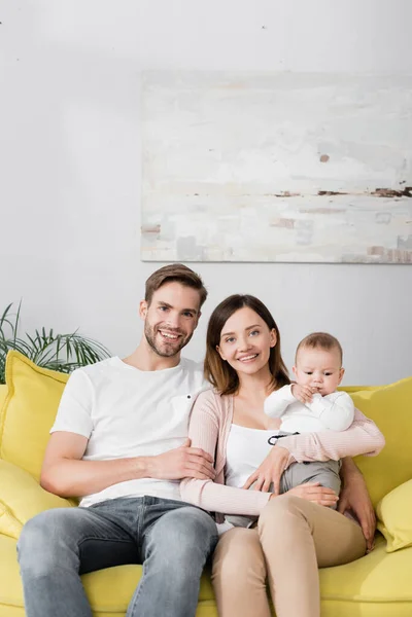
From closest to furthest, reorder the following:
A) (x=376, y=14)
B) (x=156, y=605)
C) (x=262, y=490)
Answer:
(x=156, y=605) < (x=262, y=490) < (x=376, y=14)

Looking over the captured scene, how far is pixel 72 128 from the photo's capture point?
3445 mm

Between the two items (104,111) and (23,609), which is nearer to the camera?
(23,609)

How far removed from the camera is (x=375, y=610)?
1.74 metres

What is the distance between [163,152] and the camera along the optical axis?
3.42 m

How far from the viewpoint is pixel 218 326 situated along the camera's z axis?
87.8 inches

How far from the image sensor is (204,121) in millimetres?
3420

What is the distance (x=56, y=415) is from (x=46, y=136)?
1.61m

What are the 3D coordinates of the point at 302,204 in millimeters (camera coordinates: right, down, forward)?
(425, -461, 3420)

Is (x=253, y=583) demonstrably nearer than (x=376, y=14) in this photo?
Yes

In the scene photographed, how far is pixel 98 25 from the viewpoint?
3.44 meters

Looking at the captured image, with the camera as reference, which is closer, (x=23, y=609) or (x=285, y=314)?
(x=23, y=609)

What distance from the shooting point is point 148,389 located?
2236 millimetres

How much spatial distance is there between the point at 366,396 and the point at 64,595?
1118 millimetres

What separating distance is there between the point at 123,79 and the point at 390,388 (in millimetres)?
1893

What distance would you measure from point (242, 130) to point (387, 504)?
1922 mm

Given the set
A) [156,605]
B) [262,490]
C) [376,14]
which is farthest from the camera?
[376,14]

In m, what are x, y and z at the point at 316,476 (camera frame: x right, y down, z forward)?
(0.29, 0.43, 2.00)

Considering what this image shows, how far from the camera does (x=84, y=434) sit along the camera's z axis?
2.15 meters

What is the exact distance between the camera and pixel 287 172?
3.42 meters

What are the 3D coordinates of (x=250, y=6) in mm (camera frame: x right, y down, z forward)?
(197, -1332, 3416)

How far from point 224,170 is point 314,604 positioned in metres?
2.18

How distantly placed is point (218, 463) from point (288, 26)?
2157mm
